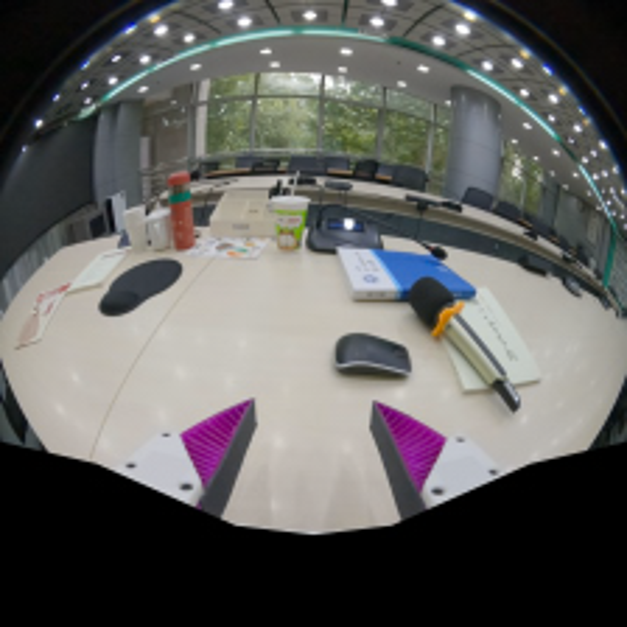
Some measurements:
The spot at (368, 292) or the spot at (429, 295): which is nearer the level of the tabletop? the spot at (368, 292)
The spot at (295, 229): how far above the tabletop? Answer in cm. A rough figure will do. ~7 cm
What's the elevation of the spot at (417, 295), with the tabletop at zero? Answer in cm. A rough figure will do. ~5 cm
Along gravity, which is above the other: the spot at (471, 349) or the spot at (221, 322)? the spot at (471, 349)
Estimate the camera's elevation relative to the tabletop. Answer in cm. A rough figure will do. ~25 cm
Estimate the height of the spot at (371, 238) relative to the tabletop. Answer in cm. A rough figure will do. ~4 cm
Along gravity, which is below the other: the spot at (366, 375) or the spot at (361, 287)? the spot at (366, 375)
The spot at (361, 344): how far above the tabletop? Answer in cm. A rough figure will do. ~3 cm
